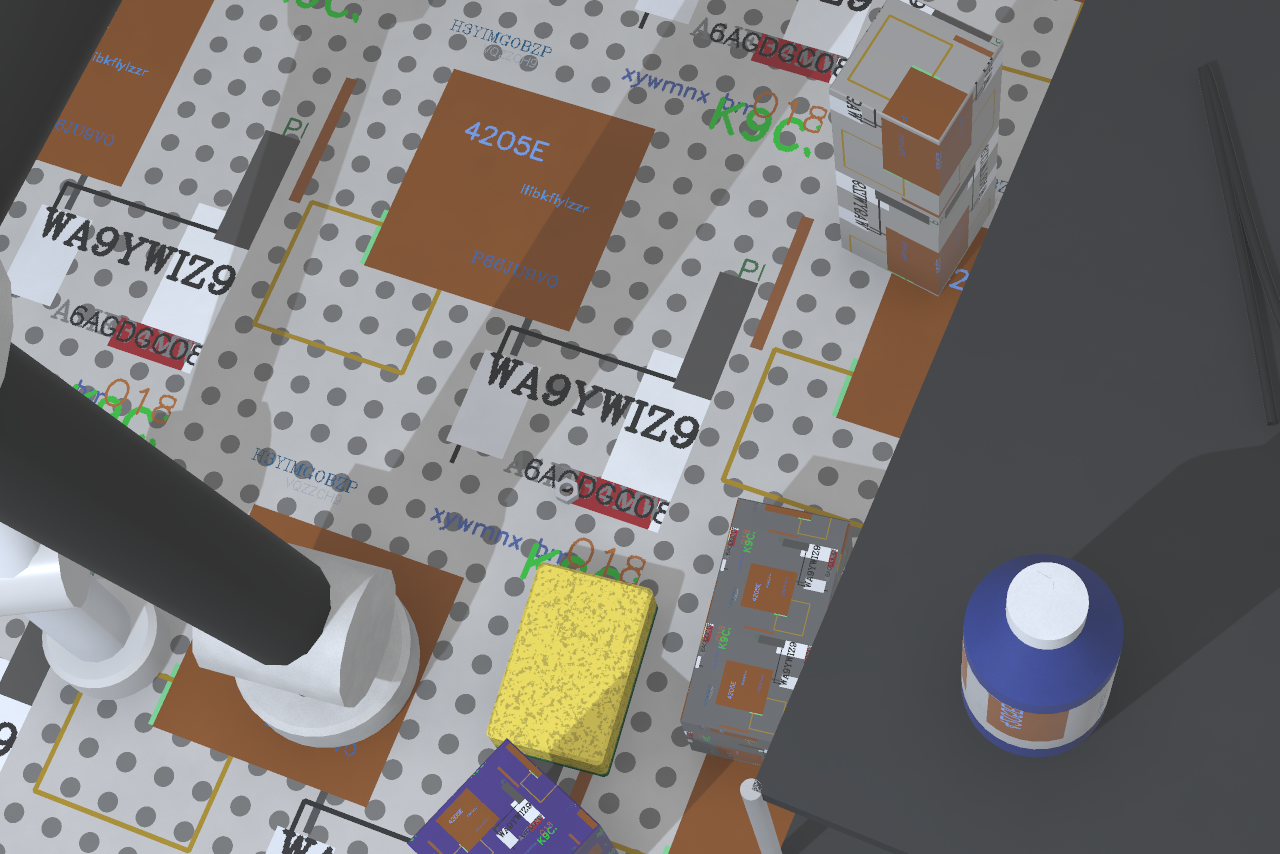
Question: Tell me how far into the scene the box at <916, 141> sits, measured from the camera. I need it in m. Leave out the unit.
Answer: 1.27

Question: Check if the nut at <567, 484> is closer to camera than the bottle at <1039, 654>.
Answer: nope

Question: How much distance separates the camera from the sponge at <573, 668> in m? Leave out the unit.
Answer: 1.36

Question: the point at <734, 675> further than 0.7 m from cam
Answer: yep

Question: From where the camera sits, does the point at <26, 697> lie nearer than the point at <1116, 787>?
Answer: nope

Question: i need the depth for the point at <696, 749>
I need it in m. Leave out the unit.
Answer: 1.36

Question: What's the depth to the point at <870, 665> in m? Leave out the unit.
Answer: 1.02

